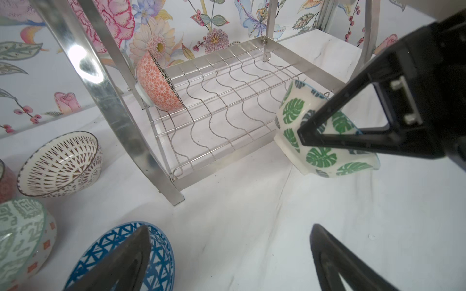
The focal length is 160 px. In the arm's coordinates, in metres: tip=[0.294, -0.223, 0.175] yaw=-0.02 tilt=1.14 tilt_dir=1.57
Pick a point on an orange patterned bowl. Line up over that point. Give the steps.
Orange patterned bowl: at (156, 92)
Going straight down, the gripper lands at: (235, 262)
Offset right in the picture ≈ -0.131 m
Offset up in the picture ≈ 0.225 m
Picture right, in the arm's axes = (cos(yaw), sin(yaw)) = (cos(-0.02), sin(-0.02)) = (1.000, -0.020)
Picture up, in the arm's axes = (-sin(yaw), cos(yaw)) = (0.020, 1.000)
Move = offset right × picture right + offset up × picture up = -0.131 × (1.000, -0.020) + 0.225 × (0.020, 1.000) = (-0.127, 0.228) m
New position = tip + move = (0.294, -0.223) + (-0.127, 0.228) = (0.167, 0.005) m
Distance to move = √((-0.127)² + 0.228²) = 0.261 m
Lined up to begin with (within 0.02 m)? 0.261 ≥ 0.02, so no
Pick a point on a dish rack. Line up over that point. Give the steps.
Dish rack: at (228, 85)
Going straight down, the gripper lands at: (235, 262)
Offset right in the picture ≈ -0.005 m
Offset up in the picture ≈ 0.374 m
Picture right, in the arm's axes = (cos(yaw), sin(yaw)) = (cos(-0.02), sin(-0.02)) = (1.000, -0.020)
Picture up, in the arm's axes = (-sin(yaw), cos(yaw)) = (0.020, 1.000)
Move = offset right × picture right + offset up × picture up = -0.005 × (1.000, -0.020) + 0.374 × (0.020, 1.000) = (0.002, 0.374) m
New position = tip + move = (0.294, -0.223) + (0.002, 0.374) = (0.296, 0.151) m
Distance to move = √(0.002² + 0.374²) = 0.374 m
Lined up to begin with (within 0.02 m)? 0.374 ≥ 0.02, so no
